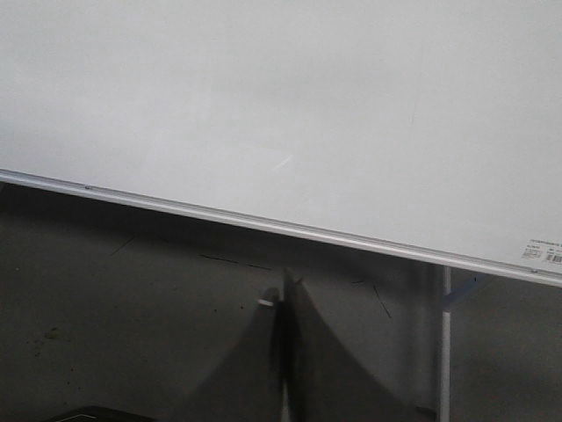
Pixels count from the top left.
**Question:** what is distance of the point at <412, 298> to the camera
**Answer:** 1150 mm.

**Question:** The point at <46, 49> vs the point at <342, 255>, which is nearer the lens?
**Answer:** The point at <46, 49>.

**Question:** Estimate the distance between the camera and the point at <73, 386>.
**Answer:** 1037 mm.

